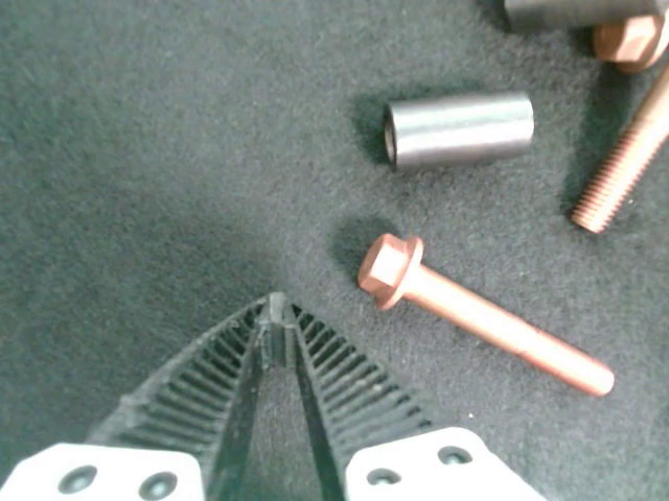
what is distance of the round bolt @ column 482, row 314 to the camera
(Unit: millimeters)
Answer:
It's roughly 150 mm from the lens.
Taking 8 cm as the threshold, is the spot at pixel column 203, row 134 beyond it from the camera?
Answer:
yes
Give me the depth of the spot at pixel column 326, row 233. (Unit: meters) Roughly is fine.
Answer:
Around 0.16 m.
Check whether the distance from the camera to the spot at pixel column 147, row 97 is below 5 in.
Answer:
no
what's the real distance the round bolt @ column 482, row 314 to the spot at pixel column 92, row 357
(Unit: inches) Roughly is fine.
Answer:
They're about 5 in apart.
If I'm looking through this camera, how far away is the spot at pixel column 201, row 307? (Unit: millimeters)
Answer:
158 mm or so.
